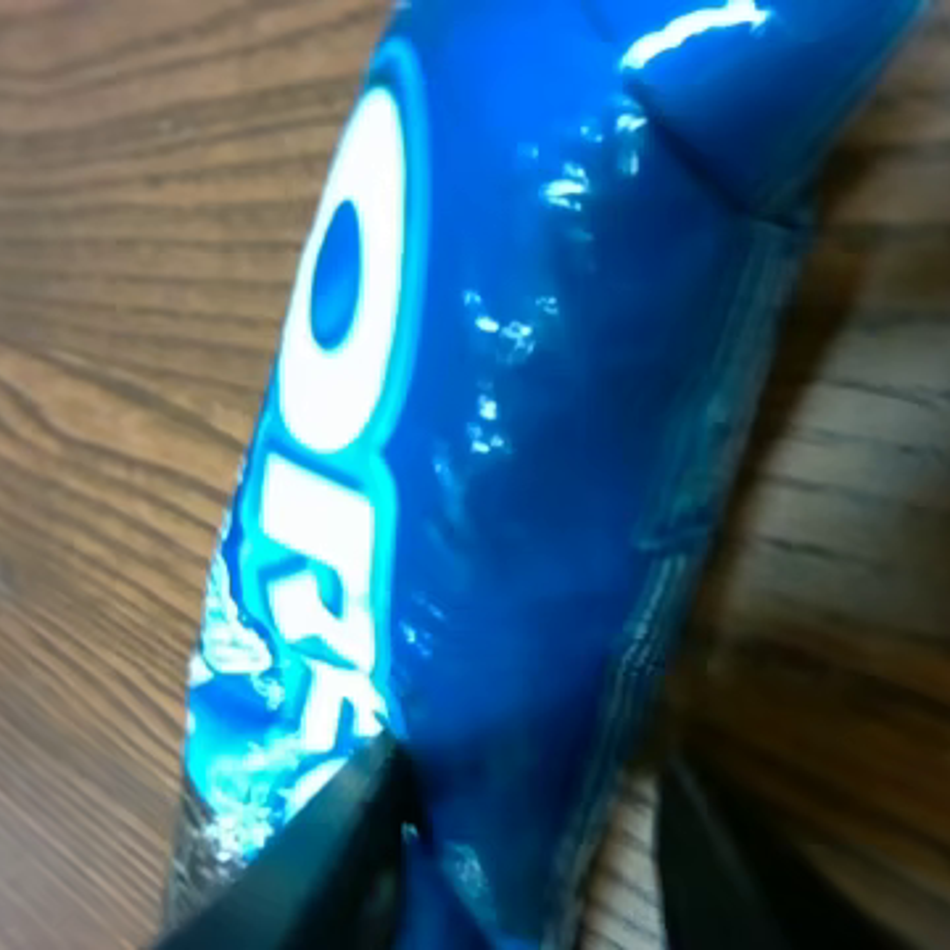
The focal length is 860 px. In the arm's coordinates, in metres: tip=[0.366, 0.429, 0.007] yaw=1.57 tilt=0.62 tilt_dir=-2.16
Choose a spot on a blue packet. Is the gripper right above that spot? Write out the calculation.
Blue packet: at (566, 228)
Spot straight below the gripper: (528, 785)
Error right in the image ≈ 0.016 m
Error up in the image ≈ 0.056 m
Image right, in the arm's axes = (cos(yaw), sin(yaw)) = (cos(1.57), sin(1.57)) = (0.001, 1.000)
Image up, in the arm's axes = (-sin(yaw), cos(yaw)) = (-1.000, 0.001)
Move = error right · image right + error up · image up = 0.016 · (0.001, 1.000) + 0.056 · (-1.000, 0.001) = (-0.056, 0.016) m
New position = tip + move = (0.366, 0.429) + (-0.056, 0.016) = (0.310, 0.445) m
Length of the move = √((-0.056)² + 0.016²) = 0.058 m
Lined up (within 0.02 m)? 0.058 ≥ 0.02, so no
